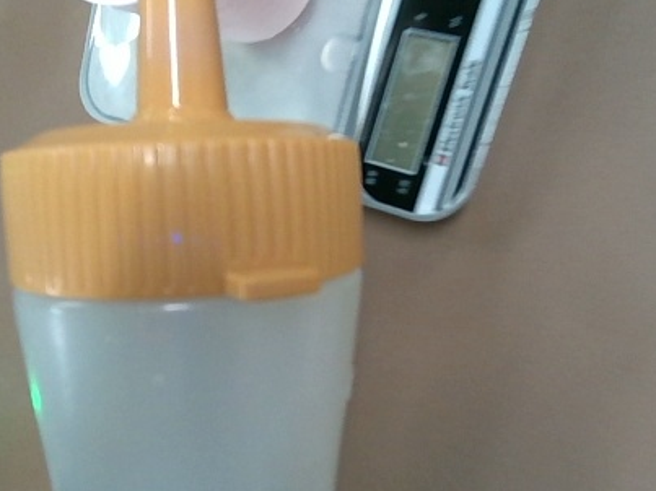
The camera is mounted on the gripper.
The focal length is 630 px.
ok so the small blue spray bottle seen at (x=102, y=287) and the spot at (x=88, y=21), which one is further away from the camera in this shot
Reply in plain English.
The camera can't see the small blue spray bottle from here.
Which is closer: the sauce bottle seen at (x=192, y=433), the spot at (x=466, y=169)? Reply in plain English.
Looks like the sauce bottle seen at (x=192, y=433).
